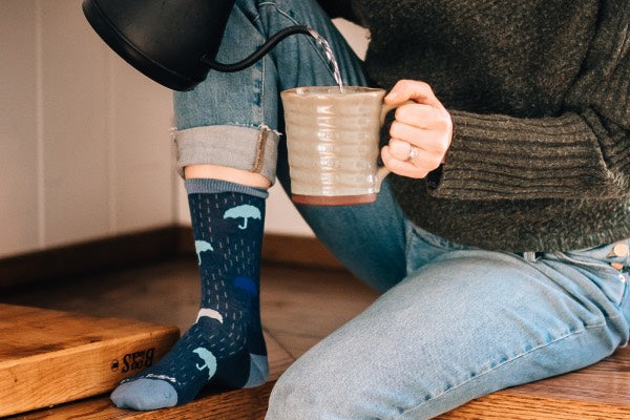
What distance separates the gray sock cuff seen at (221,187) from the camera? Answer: 5.8 ft
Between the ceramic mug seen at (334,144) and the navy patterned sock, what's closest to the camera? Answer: the ceramic mug
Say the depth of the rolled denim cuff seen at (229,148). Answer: 5.8 ft
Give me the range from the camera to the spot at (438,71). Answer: 6.1 ft
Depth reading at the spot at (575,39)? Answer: 5.8 ft
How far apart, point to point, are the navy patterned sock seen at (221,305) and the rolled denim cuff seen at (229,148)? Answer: 0.6 ft
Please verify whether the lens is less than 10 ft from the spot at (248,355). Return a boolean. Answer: true
